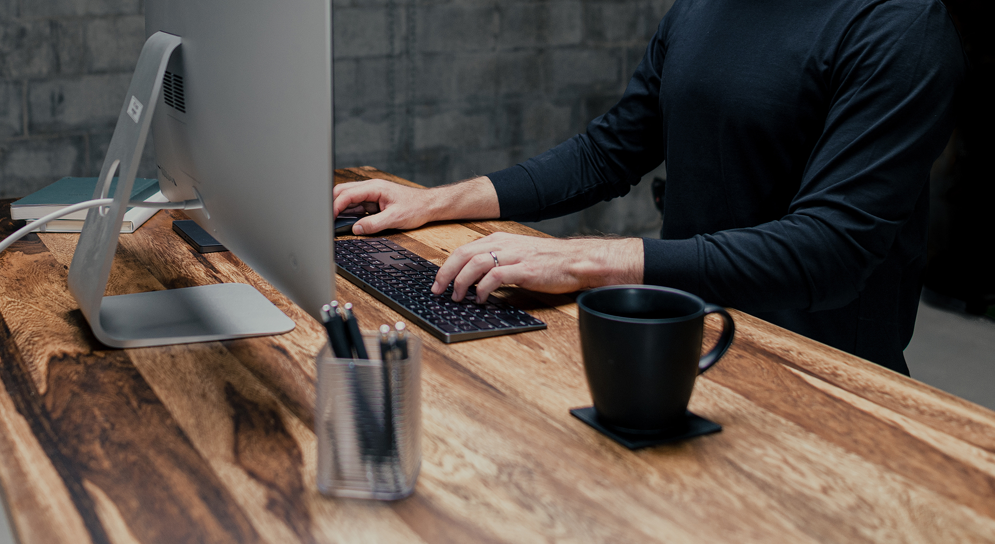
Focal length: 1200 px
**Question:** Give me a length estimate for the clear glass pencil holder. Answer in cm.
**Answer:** 10.4

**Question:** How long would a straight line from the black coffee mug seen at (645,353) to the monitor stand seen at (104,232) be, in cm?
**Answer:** 46.2

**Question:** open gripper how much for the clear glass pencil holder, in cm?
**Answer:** 6.7

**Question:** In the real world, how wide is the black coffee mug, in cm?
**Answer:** 9.2

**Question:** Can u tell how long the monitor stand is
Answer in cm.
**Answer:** 25.8

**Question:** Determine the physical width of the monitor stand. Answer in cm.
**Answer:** 15.6

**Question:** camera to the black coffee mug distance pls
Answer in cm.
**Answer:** 79.8

